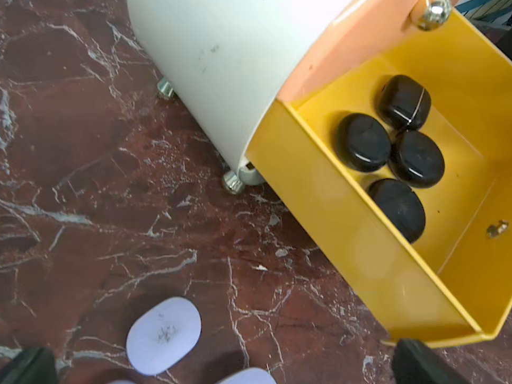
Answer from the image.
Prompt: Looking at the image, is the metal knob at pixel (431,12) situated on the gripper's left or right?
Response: That's right.

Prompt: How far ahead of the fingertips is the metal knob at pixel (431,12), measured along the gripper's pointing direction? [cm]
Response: 16.9 cm more.

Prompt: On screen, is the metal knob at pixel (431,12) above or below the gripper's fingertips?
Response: The metal knob at pixel (431,12) appears above the gripper's fingertips in the camera image.

